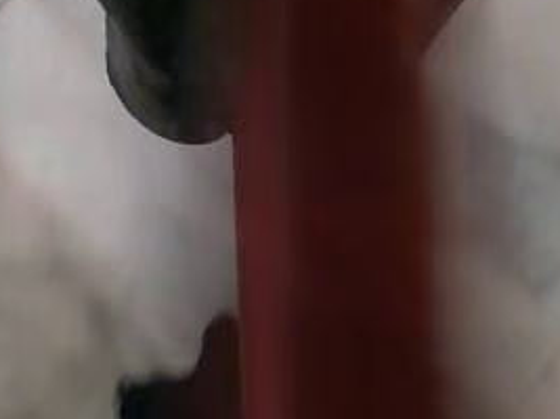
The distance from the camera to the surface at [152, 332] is 73 cm.
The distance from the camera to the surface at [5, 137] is 65 cm.
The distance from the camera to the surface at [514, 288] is 77 cm.
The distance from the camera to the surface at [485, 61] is 68 cm.
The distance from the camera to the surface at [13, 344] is 71 cm.
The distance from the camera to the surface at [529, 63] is 68 cm.
